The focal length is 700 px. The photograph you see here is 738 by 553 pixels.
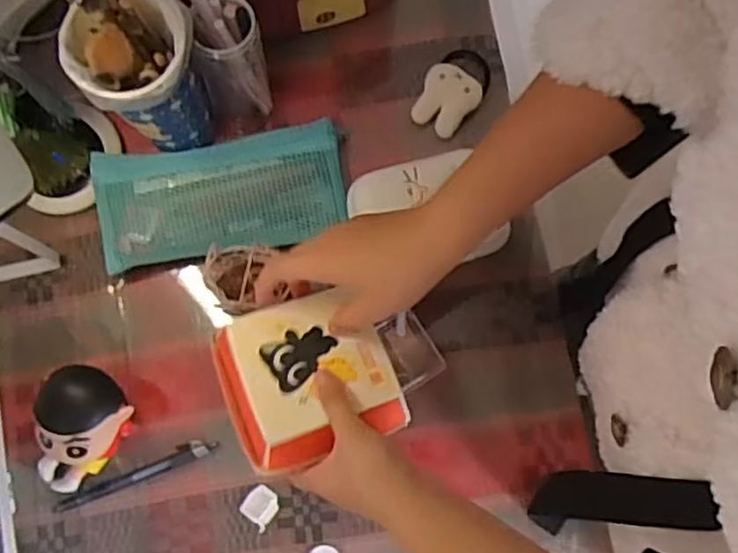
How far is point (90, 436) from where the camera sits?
0.513 meters

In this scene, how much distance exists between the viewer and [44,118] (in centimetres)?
55.0

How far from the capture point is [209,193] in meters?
0.586

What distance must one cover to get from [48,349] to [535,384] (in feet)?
1.360

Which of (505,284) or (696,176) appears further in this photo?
(505,284)

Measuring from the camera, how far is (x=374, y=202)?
574 mm

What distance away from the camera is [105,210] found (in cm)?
58.5

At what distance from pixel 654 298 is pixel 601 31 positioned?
0.522 feet

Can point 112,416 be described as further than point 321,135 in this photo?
No

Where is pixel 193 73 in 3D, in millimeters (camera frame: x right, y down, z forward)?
(-131, -151, 520)

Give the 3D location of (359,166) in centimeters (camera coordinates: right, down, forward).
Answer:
(-0.8, -9.7, 61.7)

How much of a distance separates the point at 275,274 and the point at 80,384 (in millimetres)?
173

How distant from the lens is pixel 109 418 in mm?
519

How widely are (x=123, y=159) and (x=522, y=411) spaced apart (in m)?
0.397

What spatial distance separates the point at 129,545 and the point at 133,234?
0.827 ft

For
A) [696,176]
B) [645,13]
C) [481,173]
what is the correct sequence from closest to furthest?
[696,176] → [645,13] → [481,173]

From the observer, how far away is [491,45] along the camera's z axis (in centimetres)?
64.5

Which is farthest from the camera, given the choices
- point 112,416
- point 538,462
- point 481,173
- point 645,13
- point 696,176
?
point 538,462

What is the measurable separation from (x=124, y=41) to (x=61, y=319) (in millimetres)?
257

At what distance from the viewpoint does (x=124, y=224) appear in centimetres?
57.5

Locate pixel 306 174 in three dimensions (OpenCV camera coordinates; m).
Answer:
(-0.053, -0.087, 0.600)

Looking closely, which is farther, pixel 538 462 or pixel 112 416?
pixel 538 462

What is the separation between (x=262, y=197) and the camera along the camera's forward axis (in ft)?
1.948
